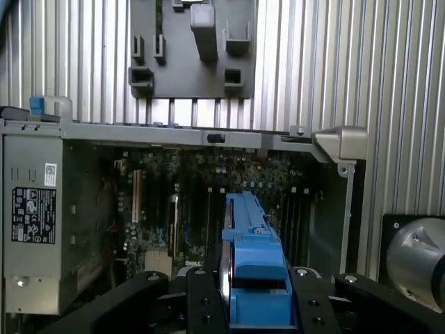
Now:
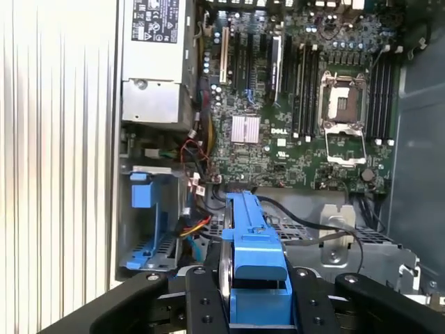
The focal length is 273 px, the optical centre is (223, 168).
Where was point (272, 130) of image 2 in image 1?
[187, 262]
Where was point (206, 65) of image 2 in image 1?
[120, 204]
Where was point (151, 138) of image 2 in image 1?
hidden
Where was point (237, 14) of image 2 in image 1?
[150, 154]
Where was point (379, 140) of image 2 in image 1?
hidden
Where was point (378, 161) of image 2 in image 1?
hidden
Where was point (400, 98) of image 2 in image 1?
[310, 233]
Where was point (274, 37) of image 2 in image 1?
[171, 200]
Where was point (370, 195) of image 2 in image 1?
hidden
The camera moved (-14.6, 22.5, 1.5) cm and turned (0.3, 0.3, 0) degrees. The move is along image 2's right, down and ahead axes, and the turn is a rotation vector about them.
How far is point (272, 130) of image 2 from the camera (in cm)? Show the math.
In image 1: (187, 262)
Lens distortion: small
Corrected for the turn = (187, 262) rotated by (-0.3, -0.3, 0) degrees = (185, 264)
Parallax in y = 264 - 130 = 134 px
Pixels from centre = 264 - 168 = 96 px
Depth = (focal length * move down - pixels from centre * move ahead) / parallax = (273 * 22.5 - 96 * 1.5) / 134 = (6142.5 - 144) / 134 = 5998.5 / 134 = 44.8 cm
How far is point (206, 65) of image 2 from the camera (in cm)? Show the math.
In image 1: (120, 204)
Lens distortion: small
Corrected for the turn = (120, 204) rotated by (-0.3, -0.3, 0) degrees = (118, 206)
Parallax in y = 206 - 65 = 141 px
Pixels from centre = 206 - 168 = 38 px
Depth = (focal length * move down - pixels from centre * move ahead) / parallax = (273 * 22.5 - 38 * 1.5) / 141 = (6142.5 - 57) / 141 = 6085.5 / 141 = 43.2 cm
